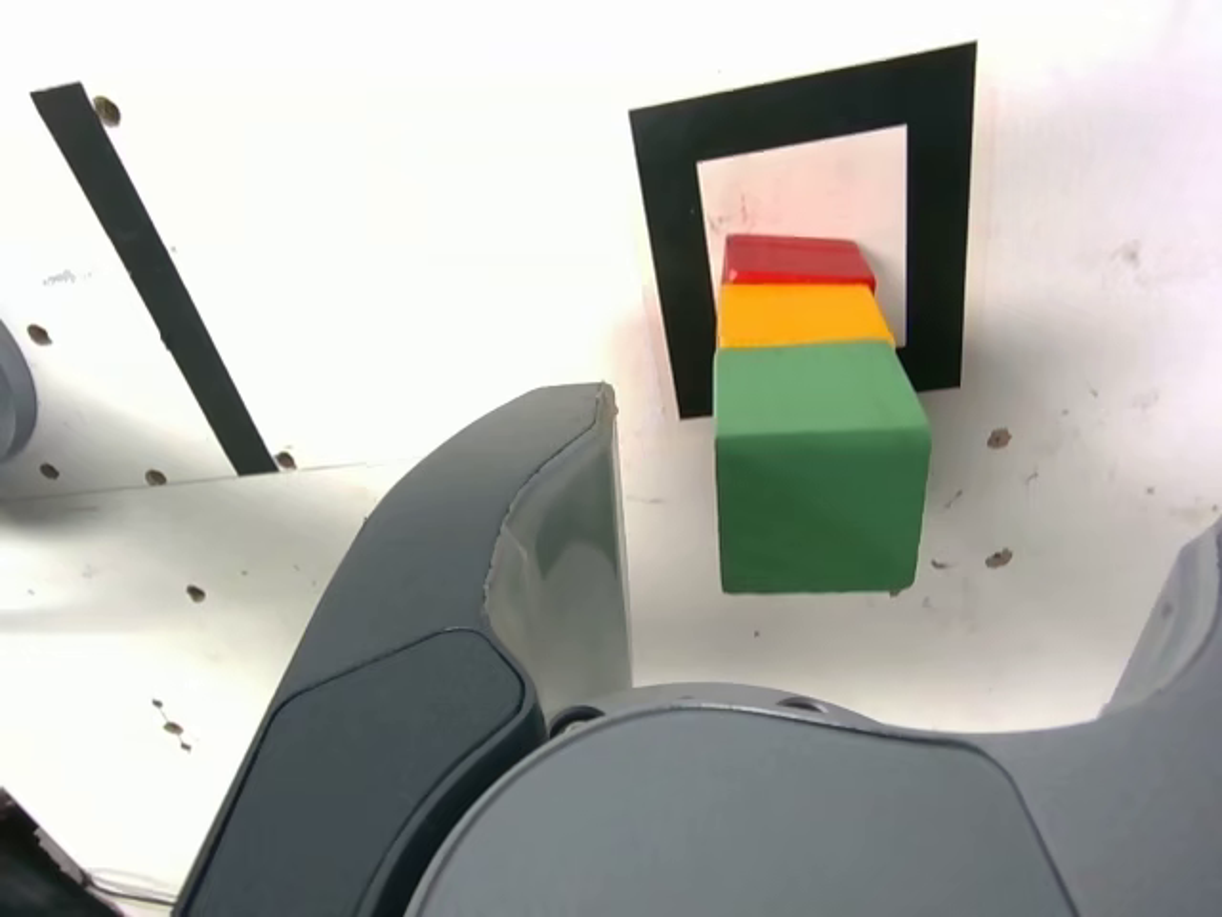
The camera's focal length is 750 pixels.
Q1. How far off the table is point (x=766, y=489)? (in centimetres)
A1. Around 11.7 centimetres

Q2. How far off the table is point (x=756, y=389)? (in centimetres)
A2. Around 9.8 centimetres

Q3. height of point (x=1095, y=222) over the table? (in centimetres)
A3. Around 0.0 centimetres

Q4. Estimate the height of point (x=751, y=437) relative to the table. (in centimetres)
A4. Around 11.6 centimetres

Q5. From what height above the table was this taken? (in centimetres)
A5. Around 24.2 centimetres

